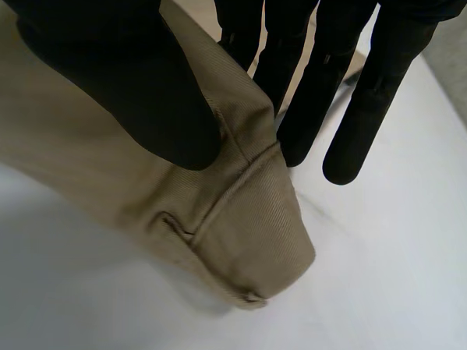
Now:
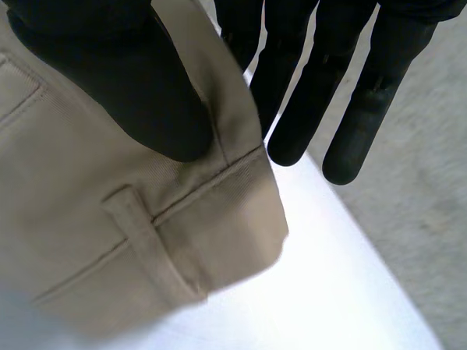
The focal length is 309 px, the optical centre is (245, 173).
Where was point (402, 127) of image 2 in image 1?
out of view
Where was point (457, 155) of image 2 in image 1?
out of view
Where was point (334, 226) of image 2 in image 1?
out of view
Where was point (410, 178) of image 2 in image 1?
out of view
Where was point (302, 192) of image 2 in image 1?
[449, 146]
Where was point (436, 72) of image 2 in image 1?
out of view
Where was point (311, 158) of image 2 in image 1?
[459, 115]
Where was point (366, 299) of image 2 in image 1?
out of view
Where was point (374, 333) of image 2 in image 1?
out of view
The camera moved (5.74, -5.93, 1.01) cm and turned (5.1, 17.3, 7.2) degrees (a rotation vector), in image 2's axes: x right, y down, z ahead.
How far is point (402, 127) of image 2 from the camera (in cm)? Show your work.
Match in image 1: out of view, so can't triangulate
Estimated depth ~ 57.4 cm
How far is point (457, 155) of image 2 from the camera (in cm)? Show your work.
Match in image 1: out of view, so can't triangulate
Estimated depth ~ 54.1 cm
